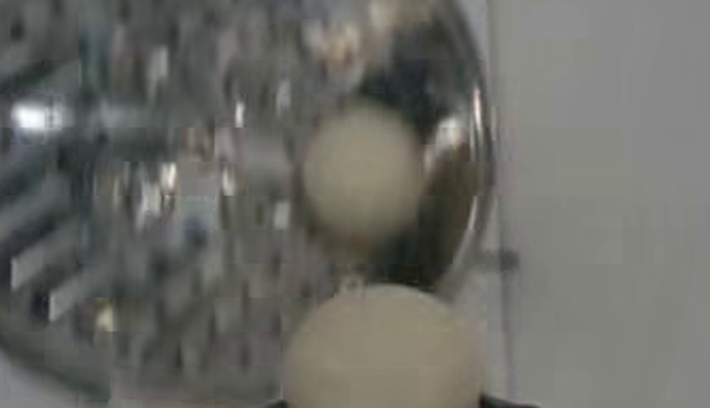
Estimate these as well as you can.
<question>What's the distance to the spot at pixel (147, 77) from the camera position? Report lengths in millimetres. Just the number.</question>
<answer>388</answer>
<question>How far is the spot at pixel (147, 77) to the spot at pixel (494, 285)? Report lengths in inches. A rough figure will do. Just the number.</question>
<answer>15</answer>
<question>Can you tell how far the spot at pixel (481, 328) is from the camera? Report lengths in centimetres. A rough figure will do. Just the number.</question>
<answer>61</answer>
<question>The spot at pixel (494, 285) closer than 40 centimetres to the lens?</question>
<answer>no</answer>
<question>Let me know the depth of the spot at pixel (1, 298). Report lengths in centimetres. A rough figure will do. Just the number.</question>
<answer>32</answer>
